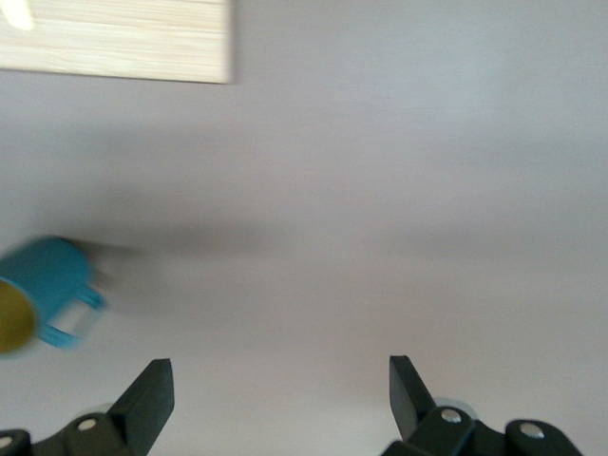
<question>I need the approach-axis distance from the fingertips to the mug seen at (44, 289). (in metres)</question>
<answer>~0.150 metres.</answer>
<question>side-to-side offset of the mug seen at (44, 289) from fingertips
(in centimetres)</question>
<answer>Left by 21.3 centimetres.</answer>
